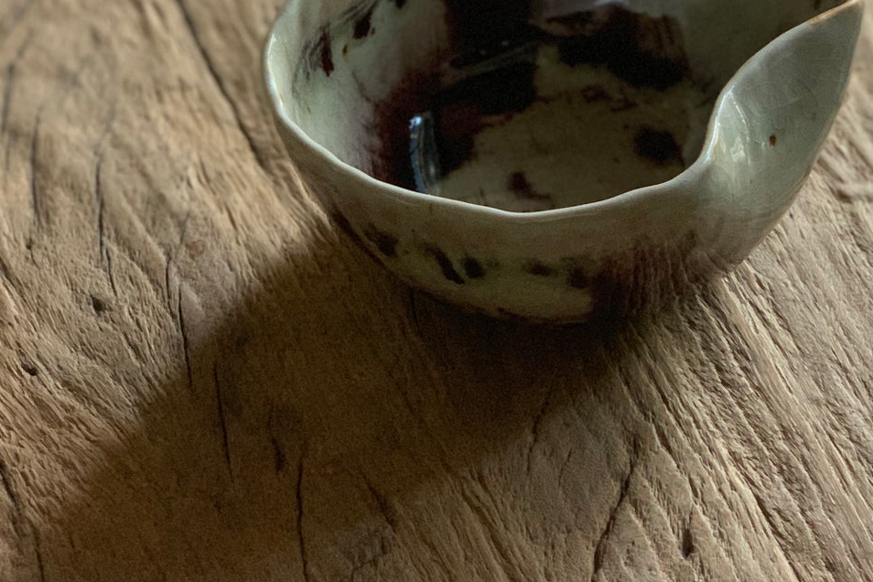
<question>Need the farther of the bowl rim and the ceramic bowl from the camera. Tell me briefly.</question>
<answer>The ceramic bowl is the farther one.</answer>
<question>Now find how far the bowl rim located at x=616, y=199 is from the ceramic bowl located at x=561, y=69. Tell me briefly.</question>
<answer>About 99 mm, straight-line.</answer>
